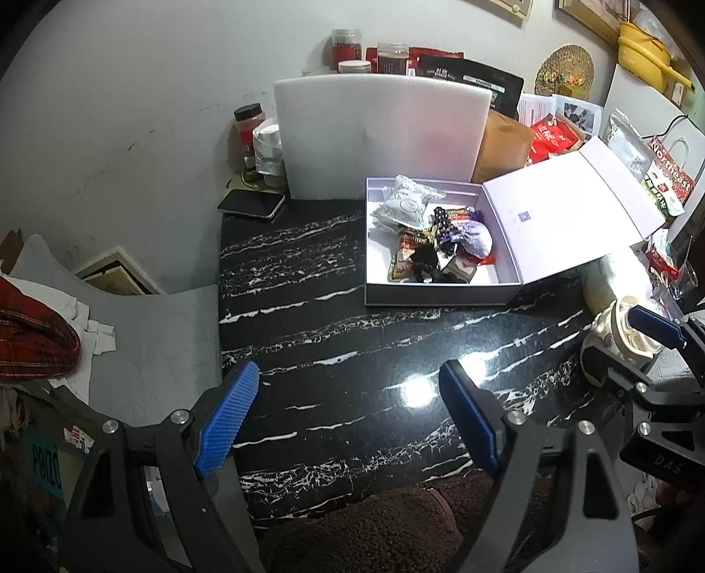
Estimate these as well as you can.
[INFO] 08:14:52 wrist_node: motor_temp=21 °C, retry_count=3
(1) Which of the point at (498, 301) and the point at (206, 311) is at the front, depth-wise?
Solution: The point at (498, 301)
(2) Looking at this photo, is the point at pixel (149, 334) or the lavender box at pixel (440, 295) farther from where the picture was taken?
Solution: The point at pixel (149, 334)
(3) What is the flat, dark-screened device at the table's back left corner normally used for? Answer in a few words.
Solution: Calls, messages and apps
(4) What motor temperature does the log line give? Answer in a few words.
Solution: 21 °C
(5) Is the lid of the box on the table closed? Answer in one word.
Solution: No
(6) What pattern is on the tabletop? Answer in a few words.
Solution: White marble-like veins on black
